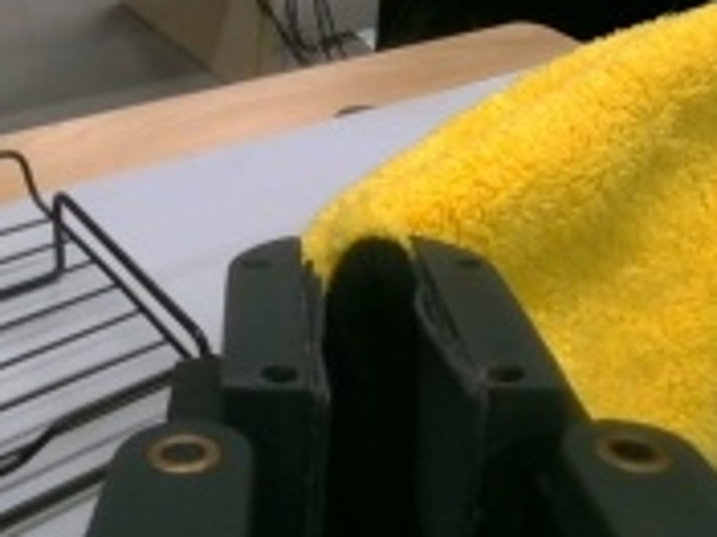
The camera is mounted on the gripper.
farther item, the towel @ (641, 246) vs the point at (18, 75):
the point at (18, 75)
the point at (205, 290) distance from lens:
379 mm
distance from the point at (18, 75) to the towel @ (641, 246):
1785 mm
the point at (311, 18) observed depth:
1825 mm
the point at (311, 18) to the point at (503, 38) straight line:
1177 mm
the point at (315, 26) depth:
1842 mm
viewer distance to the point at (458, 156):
119 mm
